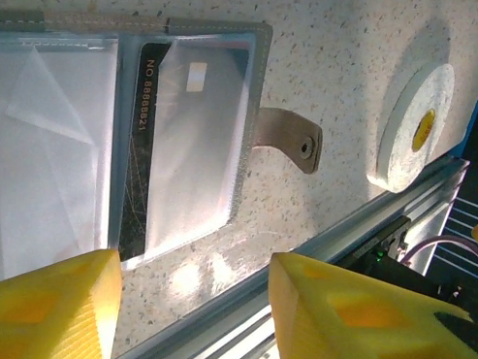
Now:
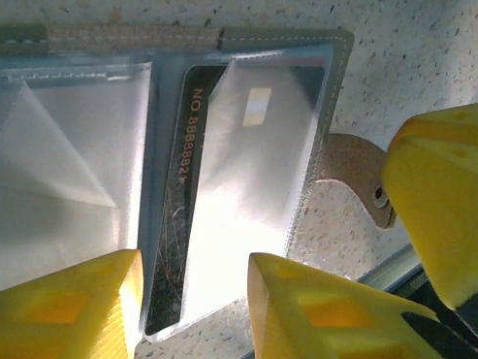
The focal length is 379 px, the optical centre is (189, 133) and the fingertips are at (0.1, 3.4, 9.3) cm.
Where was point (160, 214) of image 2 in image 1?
[126, 157]
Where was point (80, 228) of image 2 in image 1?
[70, 159]
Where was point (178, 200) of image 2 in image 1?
[140, 146]
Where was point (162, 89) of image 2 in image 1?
[125, 59]
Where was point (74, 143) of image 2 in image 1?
[66, 93]
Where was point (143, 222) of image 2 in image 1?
[114, 162]
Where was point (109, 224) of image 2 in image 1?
[89, 159]
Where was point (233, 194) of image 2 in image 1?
[182, 146]
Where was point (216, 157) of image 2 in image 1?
[167, 114]
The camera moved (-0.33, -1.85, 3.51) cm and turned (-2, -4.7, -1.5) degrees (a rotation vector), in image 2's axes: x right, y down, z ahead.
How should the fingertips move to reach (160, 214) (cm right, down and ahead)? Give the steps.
Match in image 1: (126, 157)
Lens distortion: small
With the camera's turn undone = (126, 157) rotated by (2, 4.7, 1.5) degrees = (157, 142)
Shift in y = 142 - 214 = -72 px
Pixels from centre = 142 - 133 = 9 px
Depth = (focal length · move down - pixels from centre · move ahead) / shift = (379 · (-1.85) - 9 · 3.51) / (-72) = (-701.15 - 31.59) / (-72) = -732.74 / (-72) = 10.2 cm
Right of the camera = (x - centre x) · depth / focal length = (160 - 189) · 10.2 / 379 = -0.8 cm
Down from the camera = (y - centre y) · depth / focal length = (214 - 133) · 10.2 / 379 = 2.2 cm
From the fingertips = (right, down, depth) - fingertips = (-0.8, 2.2, 10.2) - (0.1, 3.4, 9.3) = (-0.9, -1.2, 0.9) cm
Between the fingers? maybe
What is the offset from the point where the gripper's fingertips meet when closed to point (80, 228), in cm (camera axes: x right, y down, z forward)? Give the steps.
Match in image 1: (70, 159)
Lens distortion: small
With the camera's turn undone = (70, 159) rotated by (2, 4.7, 1.5) degrees = (103, 143)
Shift in y = 143 - 228 = -85 px
Pixels from centre = 143 - 133 = 10 px
Depth = (focal length · move down - pixels from centre · move ahead) / shift = (379 · (-1.85) - 10 · 3.51) / (-85) = (-701.15 - 35.1) / (-85) = -736.25 / (-85) = 8.7 cm
Right of the camera = (x - centre x) · depth / focal length = (80 - 189) · 8.7 / 379 = -2.5 cm
Down from the camera = (y - centre y) · depth / focal length = (228 - 133) · 8.7 / 379 = 2.2 cm
From the fingertips = (right, down, depth) - fingertips = (-2.5, 2.2, 8.7) - (0.1, 3.4, 9.3) = (-2.6, -1.2, -0.6) cm
Between the fingers? maybe
